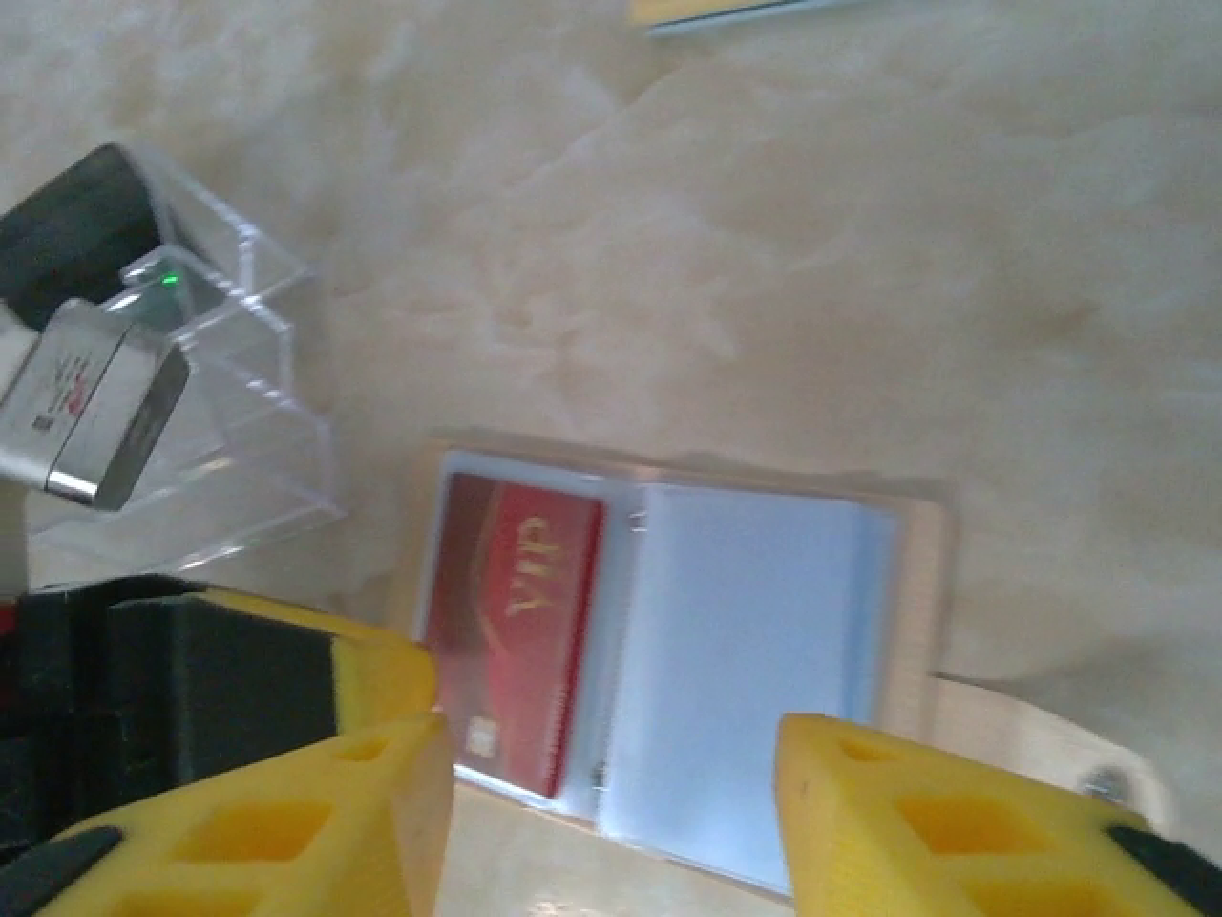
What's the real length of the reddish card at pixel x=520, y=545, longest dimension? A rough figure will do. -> It's about 8 centimeters long.
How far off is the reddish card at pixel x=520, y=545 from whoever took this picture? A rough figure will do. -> Somewhere near 22 centimeters.
